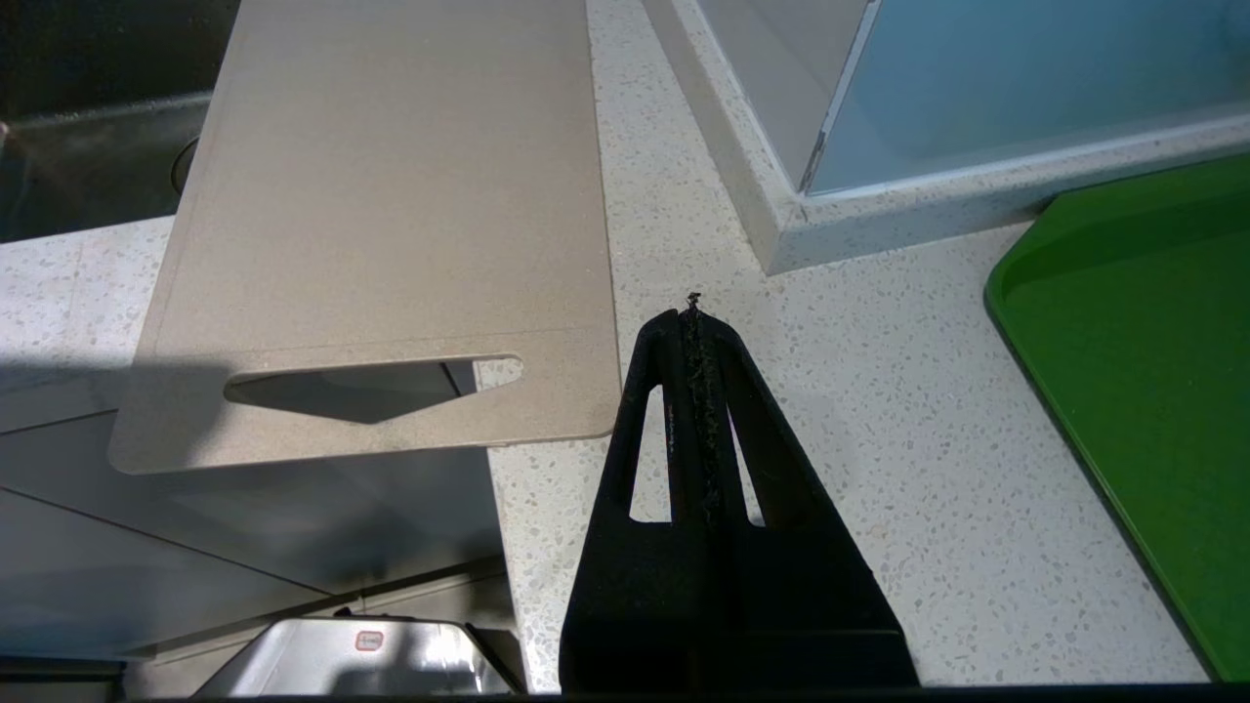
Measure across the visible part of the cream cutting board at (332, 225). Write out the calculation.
Real span ≈ 25.6 cm
Edges: (169, 239), (604, 204)
Span in the image = √((604 - 169)² + (239 - 204)²) = 436 px
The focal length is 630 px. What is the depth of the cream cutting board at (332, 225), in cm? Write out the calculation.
Depth = focal length · real span / span in the image = 630 · 25.6 / 436 = 37.0 cm
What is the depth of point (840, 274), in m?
0.369
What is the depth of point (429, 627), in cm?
84.0
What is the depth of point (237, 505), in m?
0.562
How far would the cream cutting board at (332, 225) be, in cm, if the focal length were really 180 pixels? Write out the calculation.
Depth = focal length · real span / span in the image = 180 · 25.6 / 436 = 10.6 cm
